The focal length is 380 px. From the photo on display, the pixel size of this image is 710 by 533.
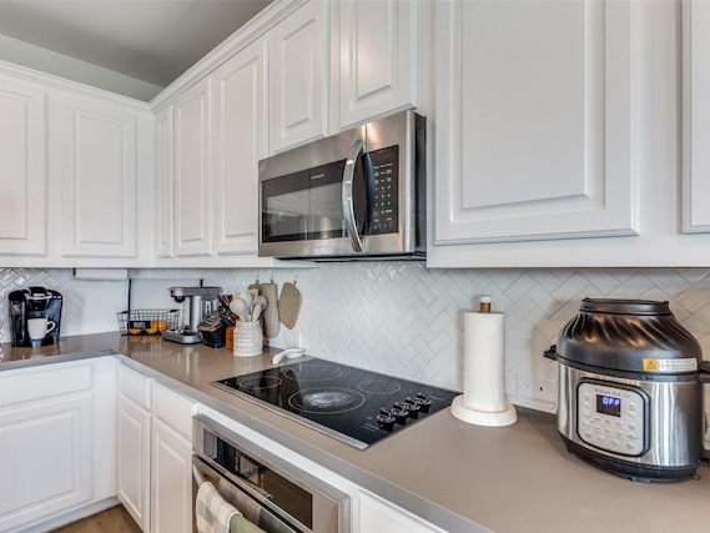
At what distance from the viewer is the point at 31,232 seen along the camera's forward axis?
202 centimetres

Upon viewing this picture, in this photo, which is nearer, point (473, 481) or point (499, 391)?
point (473, 481)

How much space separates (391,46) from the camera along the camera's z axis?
3.61ft

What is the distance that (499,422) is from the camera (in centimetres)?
104

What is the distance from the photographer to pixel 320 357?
179 centimetres

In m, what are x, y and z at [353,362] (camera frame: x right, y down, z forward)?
(-0.01, 0.41, 1.64)

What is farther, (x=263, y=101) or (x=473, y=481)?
(x=263, y=101)

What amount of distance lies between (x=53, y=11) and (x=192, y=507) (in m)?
2.50

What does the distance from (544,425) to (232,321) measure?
1.54 m

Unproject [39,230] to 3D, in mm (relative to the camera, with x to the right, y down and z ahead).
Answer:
(-1698, -195, 2044)

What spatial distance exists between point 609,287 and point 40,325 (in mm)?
2617

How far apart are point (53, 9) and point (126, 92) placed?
2.44 ft

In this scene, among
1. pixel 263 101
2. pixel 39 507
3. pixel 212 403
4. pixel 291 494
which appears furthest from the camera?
pixel 39 507

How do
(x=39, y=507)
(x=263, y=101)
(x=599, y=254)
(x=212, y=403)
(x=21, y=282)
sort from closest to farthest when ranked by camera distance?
(x=599, y=254) < (x=212, y=403) < (x=263, y=101) < (x=39, y=507) < (x=21, y=282)

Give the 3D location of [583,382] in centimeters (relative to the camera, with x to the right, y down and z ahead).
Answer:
(48, 24, 81)

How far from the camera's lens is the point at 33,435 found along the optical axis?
1.82m

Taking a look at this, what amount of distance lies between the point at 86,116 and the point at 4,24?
637 millimetres

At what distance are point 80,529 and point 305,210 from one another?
2.10 meters

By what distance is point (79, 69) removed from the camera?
8.24 ft

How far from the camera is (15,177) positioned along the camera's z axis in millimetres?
1974

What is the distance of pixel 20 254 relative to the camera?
1.99m

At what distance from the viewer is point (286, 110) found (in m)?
1.44
